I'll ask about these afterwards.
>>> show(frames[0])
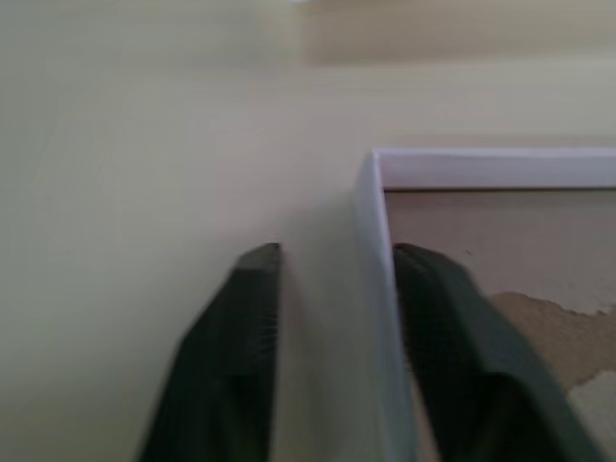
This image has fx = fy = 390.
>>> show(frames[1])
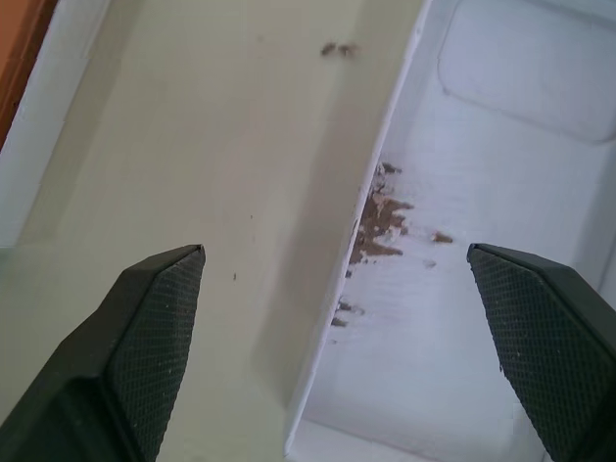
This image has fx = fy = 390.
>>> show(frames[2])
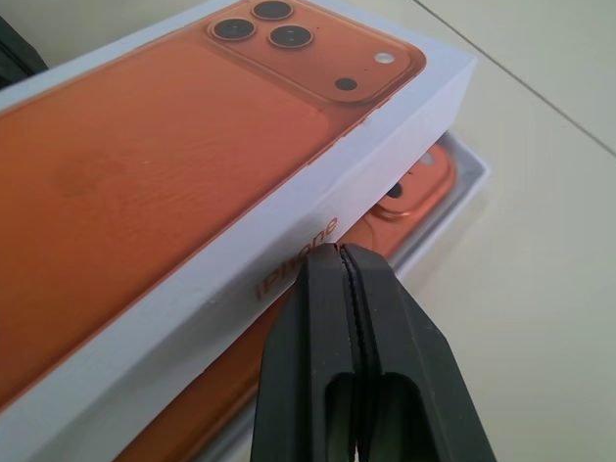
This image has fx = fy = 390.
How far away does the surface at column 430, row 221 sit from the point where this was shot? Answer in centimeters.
12.9 cm.
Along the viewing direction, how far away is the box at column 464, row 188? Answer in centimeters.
13.9 cm.
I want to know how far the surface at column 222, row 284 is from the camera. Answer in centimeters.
7.6 cm.
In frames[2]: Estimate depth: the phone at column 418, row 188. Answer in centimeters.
12.8 cm.
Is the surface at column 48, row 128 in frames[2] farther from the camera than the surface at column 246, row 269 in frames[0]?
Yes.
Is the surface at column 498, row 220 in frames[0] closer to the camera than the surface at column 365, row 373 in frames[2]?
No.
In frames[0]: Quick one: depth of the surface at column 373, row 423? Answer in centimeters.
9.1 cm.
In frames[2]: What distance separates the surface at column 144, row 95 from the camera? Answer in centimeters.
10.9 cm.
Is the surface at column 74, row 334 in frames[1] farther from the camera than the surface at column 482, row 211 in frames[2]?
No.
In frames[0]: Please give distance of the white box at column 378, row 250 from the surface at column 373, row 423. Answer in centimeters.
4.1 cm.
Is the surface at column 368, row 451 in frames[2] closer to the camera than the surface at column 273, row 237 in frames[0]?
Yes.
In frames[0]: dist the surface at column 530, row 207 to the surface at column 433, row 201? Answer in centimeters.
3.1 cm.
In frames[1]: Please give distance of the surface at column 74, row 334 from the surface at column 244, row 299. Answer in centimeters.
9.1 cm.
